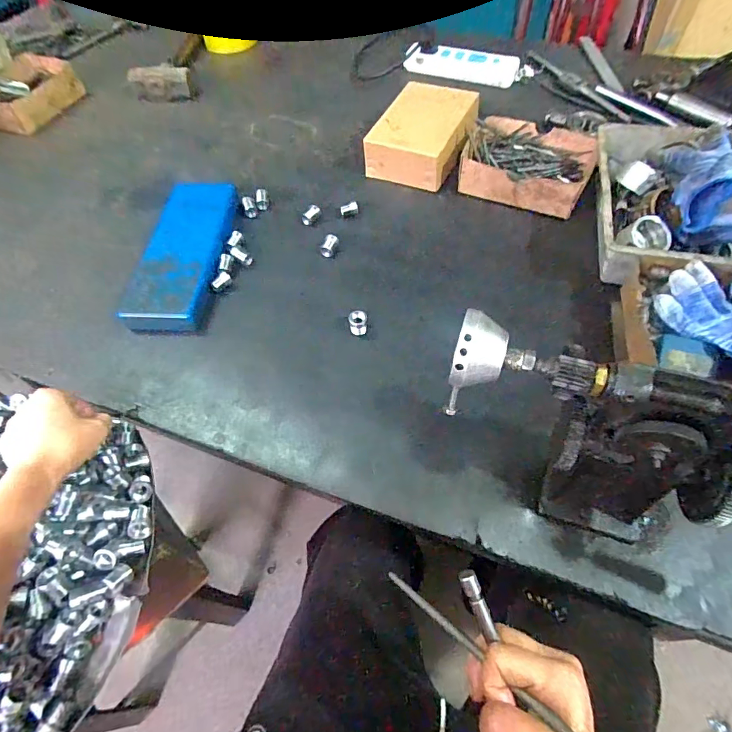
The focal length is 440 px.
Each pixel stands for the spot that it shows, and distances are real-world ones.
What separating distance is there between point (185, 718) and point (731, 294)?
1041 millimetres

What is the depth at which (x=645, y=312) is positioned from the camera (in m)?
0.475

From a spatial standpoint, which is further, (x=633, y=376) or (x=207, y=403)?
(x=207, y=403)

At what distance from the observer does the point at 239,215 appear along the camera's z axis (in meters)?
0.622

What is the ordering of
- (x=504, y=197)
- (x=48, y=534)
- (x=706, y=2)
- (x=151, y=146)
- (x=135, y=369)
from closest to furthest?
(x=48, y=534)
(x=135, y=369)
(x=504, y=197)
(x=151, y=146)
(x=706, y=2)

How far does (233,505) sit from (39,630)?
60.0 cm

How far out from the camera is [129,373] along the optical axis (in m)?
0.500

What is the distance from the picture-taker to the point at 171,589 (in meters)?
0.555

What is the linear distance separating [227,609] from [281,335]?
613 mm

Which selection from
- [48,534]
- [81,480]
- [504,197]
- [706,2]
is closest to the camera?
[48,534]

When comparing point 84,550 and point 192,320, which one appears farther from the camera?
point 192,320

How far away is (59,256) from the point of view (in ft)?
2.028

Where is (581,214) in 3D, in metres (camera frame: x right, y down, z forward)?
(0.290, -0.204, 0.593)

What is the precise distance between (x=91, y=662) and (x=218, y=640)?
20.84 inches

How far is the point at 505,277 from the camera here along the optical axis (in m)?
0.554

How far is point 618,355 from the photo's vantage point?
482mm

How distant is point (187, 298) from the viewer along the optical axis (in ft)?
1.689

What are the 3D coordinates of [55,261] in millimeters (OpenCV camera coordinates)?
(-432, -145, 613)

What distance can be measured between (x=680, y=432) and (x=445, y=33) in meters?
1.428

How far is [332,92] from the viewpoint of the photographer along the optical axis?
80.2 cm

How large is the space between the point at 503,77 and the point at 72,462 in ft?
2.886

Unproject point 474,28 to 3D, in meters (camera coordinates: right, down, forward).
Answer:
(0.308, -0.962, 1.257)

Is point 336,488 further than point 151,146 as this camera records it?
No
